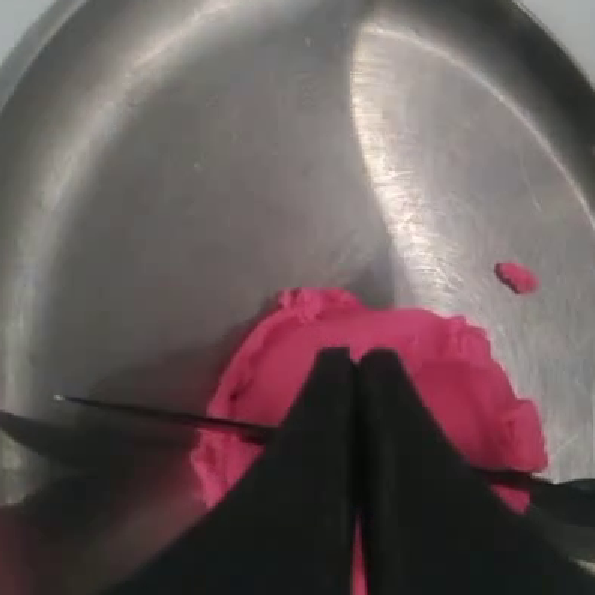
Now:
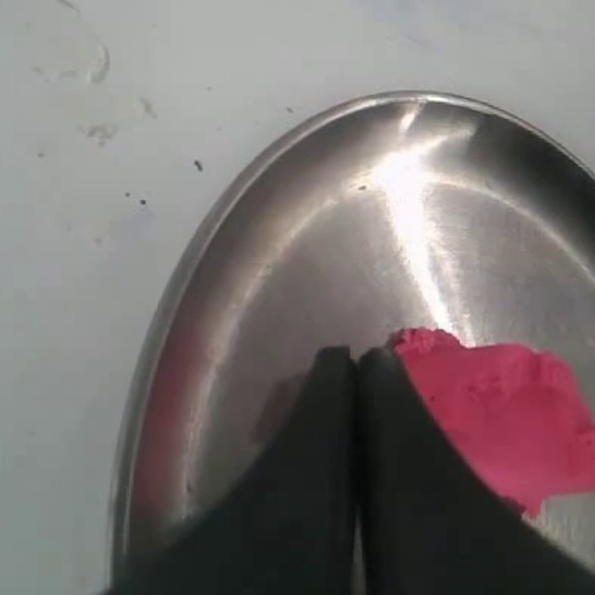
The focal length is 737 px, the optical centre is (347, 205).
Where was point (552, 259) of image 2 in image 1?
[490, 113]
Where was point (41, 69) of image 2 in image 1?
out of view
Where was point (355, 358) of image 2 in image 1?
on the gripper
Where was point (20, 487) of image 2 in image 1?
out of view
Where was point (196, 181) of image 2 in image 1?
[27, 0]
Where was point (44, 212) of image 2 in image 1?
out of view
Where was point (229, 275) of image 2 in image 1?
[72, 108]
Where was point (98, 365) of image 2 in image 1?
out of view
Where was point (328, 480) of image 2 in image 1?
on the gripper
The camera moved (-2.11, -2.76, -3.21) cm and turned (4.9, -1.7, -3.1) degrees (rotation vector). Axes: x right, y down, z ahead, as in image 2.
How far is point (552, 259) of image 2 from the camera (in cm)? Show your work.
Same point in image 1: (490, 113)
Lens distortion: small
With the camera's turn undone = (490, 113) rotated by (-4.9, 1.7, 3.1) degrees = (515, 185)
Shift in y = 185 - 259 = -74 px
Pixels from centre = 185 - 205 = -20 px
Depth = (focal length * move down - pixels from centre * move ahead) / shift = (737 * (-2.76) - (-20) * (-3.21)) / (-74) = (-2034.12 - 64.2) / (-74) = -2098.32 / (-74) = 28.4 cm
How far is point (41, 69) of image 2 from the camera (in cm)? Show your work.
Same point in image 1: out of view, so can't triangulate
Depth ~ 18.5 cm
